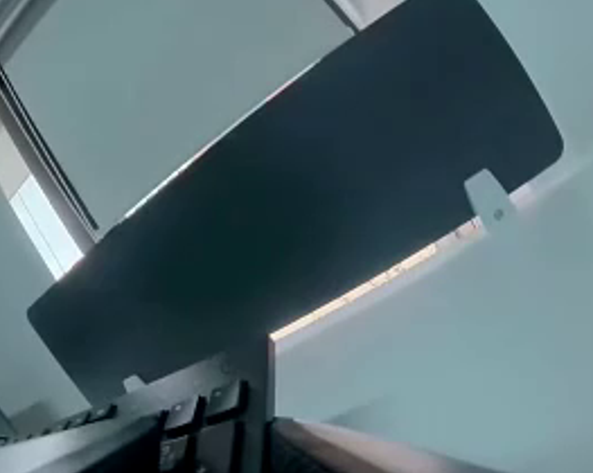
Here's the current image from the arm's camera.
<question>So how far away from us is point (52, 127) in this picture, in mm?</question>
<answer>Close to 657mm.</answer>
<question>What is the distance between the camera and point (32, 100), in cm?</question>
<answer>It's 64.8cm away.</answer>
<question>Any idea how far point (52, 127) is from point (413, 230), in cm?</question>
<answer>Roughly 78.8cm.</answer>
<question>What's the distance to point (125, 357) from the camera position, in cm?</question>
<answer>About 45.5cm from the camera.</answer>
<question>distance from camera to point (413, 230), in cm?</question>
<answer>The depth is 37.6cm.</answer>
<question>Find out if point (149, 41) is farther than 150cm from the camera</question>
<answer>No.</answer>
